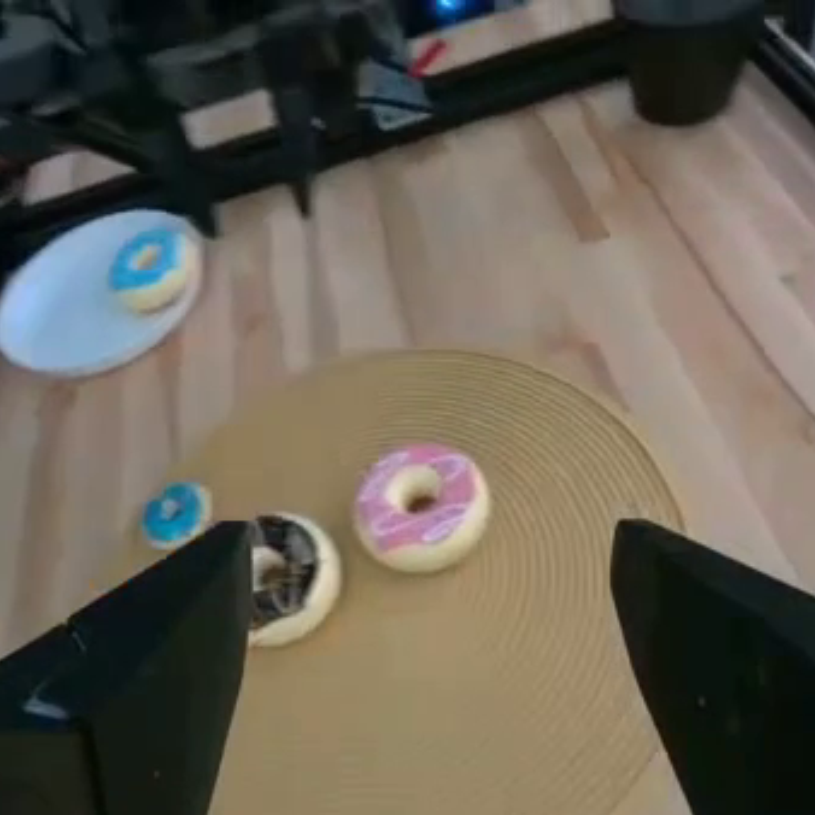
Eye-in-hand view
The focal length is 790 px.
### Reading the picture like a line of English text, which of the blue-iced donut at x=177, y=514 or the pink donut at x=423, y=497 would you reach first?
the blue-iced donut

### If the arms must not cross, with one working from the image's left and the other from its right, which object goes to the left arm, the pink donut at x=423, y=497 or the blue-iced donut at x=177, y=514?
the blue-iced donut

